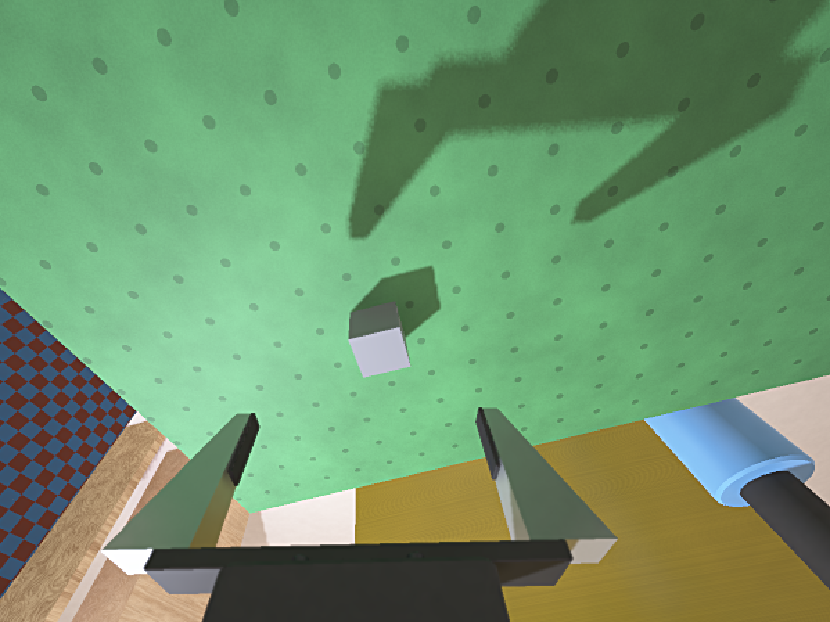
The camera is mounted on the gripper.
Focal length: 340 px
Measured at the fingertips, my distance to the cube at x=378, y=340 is 0.05 m.
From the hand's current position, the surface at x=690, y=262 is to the right.
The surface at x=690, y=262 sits 0.21 m from the camera.
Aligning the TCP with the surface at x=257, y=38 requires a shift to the left.
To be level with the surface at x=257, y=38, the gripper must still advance 0.08 m.
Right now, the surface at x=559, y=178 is 0.16 m from the gripper tips.
